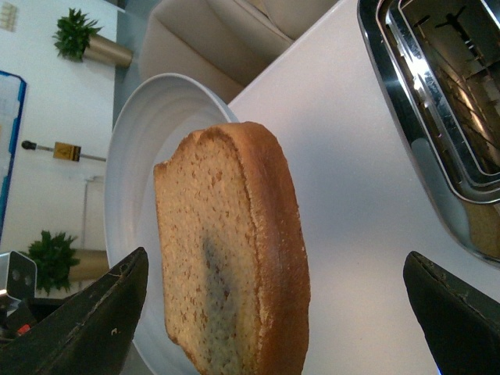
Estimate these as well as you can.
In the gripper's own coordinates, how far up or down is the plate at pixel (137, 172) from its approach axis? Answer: Down: 5.2 cm
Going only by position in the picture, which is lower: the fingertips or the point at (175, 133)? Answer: The fingertips
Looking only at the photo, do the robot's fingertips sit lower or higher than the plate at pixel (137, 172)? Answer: Lower
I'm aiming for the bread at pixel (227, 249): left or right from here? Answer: Left
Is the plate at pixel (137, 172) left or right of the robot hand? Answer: Left
